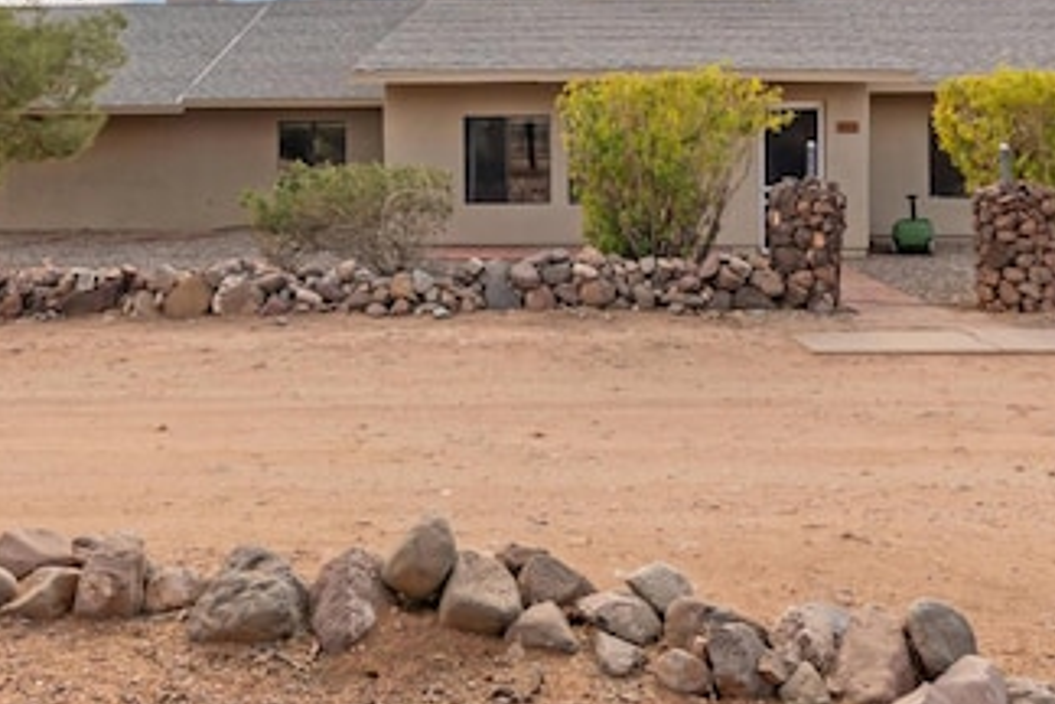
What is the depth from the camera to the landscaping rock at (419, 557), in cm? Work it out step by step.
Edge pixels: (426, 518), (426, 607)
Real size parallel to the image plane ≈ 26.6 cm
Apparent size = 607 − 518 = 89 px
Focal length ≈ 1220 px
Distance = focal length × real size ÷ apparent size = 1220 × 26.6 ÷ 89 = 364.6 cm
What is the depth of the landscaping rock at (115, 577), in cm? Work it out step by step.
Edge pixels: (110, 536), (110, 620)
Real size parallel to the image plane ≈ 25.8 cm
Apparent size = 620 − 536 = 84 px
Distance = focal length × real size ÷ apparent size = 1220 × 25.8 ÷ 84 = 374.7 cm
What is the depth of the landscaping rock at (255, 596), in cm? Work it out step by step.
Edge pixels: (186, 618), (308, 618)
Real size parallel to the image plane ≈ 35.7 cm
Apparent size = 308 − 186 = 122 px
Distance = focal length × real size ÷ apparent size = 1220 × 35.7 ÷ 122 = 357.0 cm
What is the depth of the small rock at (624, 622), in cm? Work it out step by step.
Edge pixels: (580, 601), (660, 634)
Real size parallel to the image plane ≈ 25.3 cm
Apparent size = √((660 − 580)² + (634 − 601)²) = 87 px
Distance = focal length × real size ÷ apparent size = 1220 × 25.3 ÷ 87 = 354.8 cm
